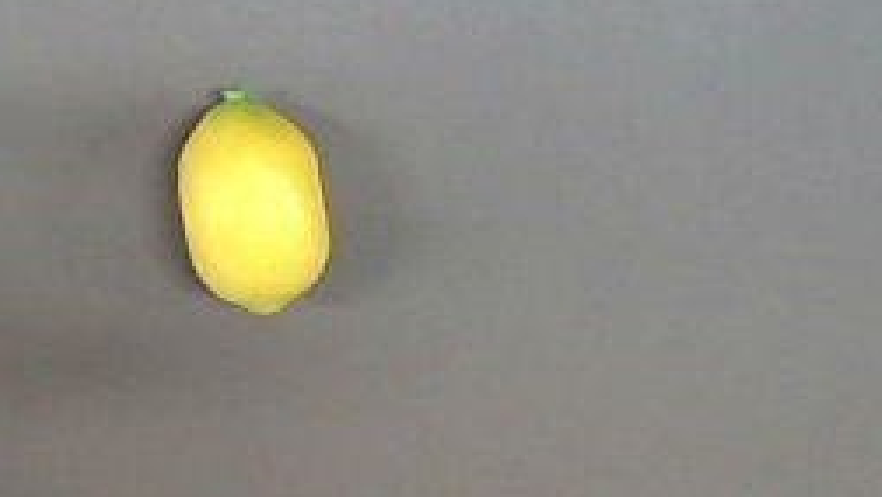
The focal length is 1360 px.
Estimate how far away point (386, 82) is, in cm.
58.5
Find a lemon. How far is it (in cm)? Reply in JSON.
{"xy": [250, 180], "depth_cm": 54.2}
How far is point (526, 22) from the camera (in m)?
0.578
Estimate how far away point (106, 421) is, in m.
0.623
